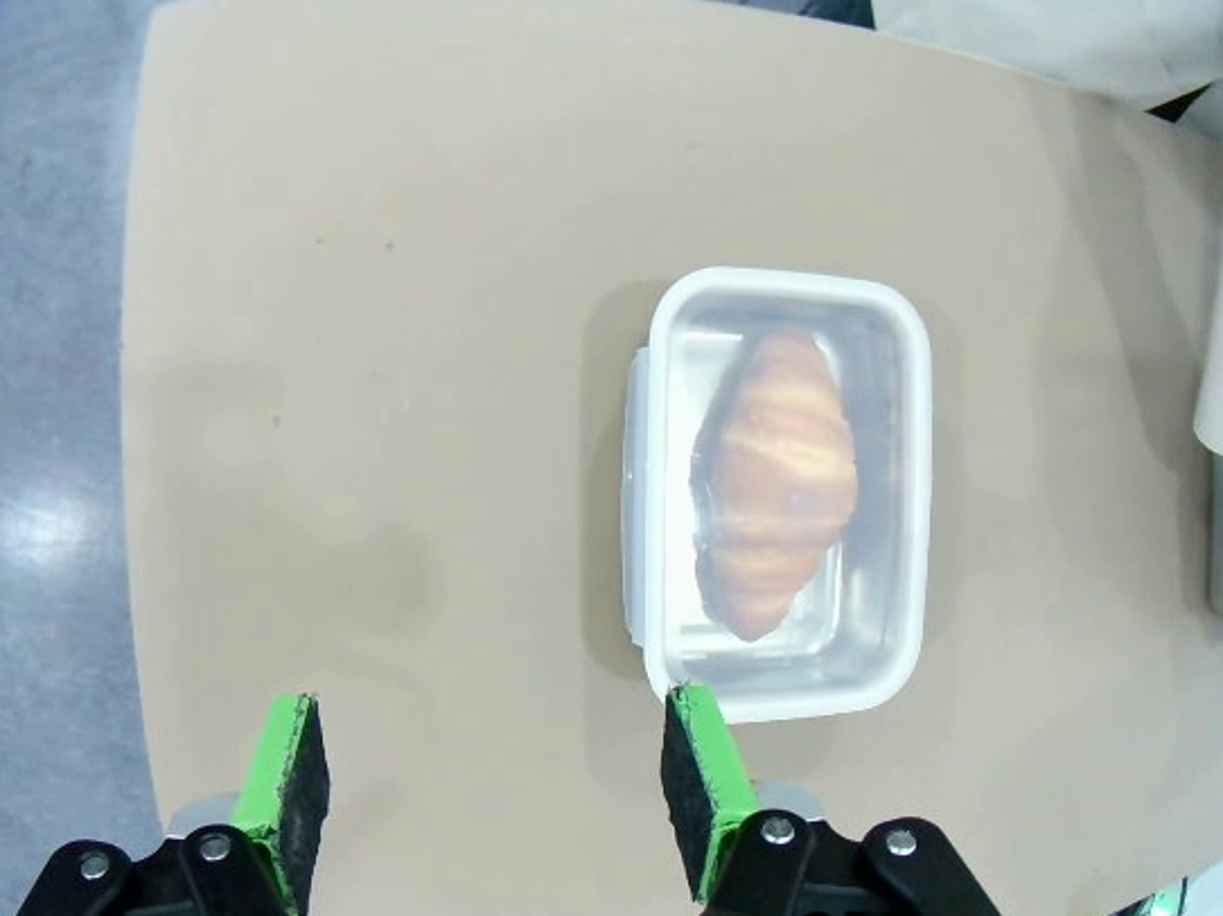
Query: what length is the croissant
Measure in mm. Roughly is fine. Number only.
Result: 140
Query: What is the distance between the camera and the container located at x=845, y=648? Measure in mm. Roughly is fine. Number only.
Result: 395
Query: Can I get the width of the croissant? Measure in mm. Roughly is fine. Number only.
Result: 80
